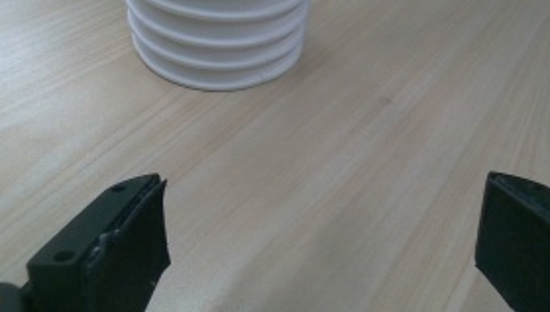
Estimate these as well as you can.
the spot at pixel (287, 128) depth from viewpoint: 19 cm
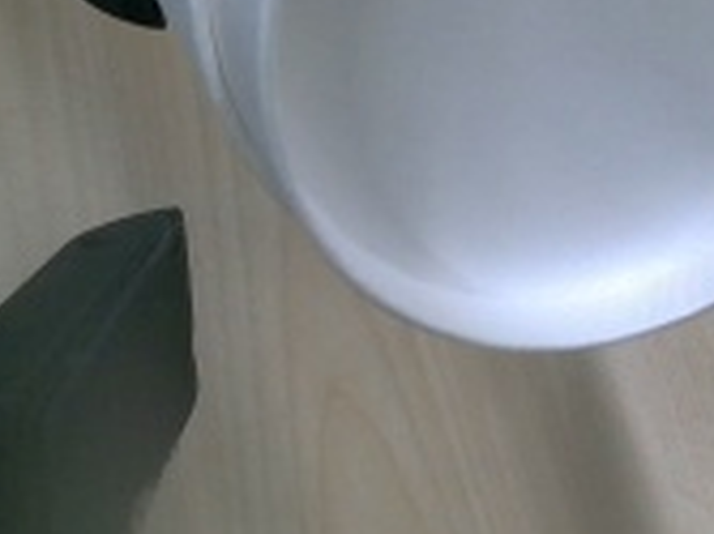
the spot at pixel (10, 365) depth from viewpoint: 7 cm
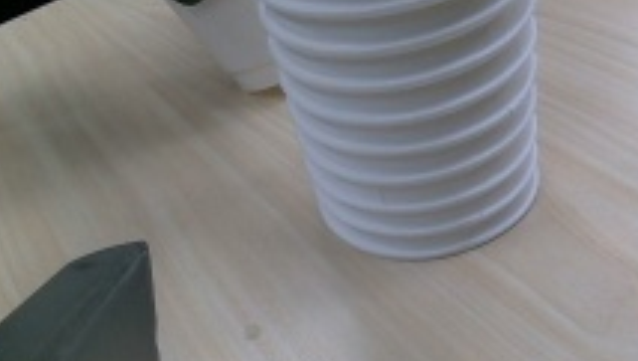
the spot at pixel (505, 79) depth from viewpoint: 19 cm
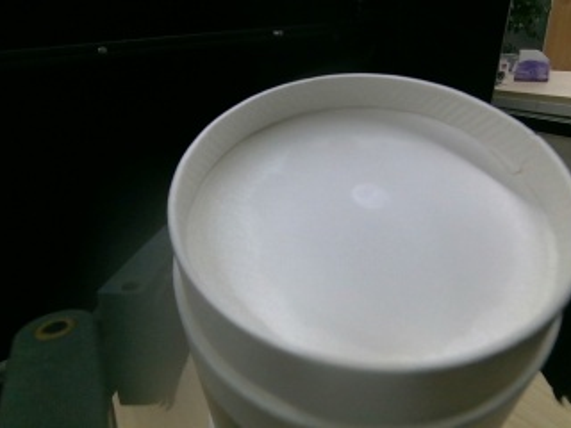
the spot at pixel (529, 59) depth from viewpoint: 160 cm
